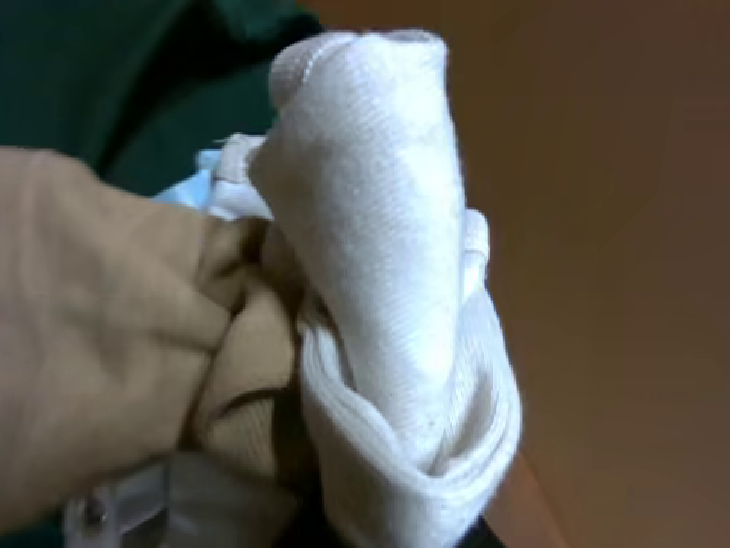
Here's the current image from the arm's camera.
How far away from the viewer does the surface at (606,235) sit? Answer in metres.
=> It's about 0.308 metres away.
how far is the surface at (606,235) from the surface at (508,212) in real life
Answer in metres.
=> Around 0.066 metres, point to point.
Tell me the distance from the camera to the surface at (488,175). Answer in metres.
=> Roughly 0.335 metres.
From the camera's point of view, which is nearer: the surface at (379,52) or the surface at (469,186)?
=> The surface at (379,52) is in front.
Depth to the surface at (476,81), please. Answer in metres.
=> I'd estimate 0.307 metres.
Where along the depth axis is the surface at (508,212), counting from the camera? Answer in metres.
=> Roughly 0.340 metres.
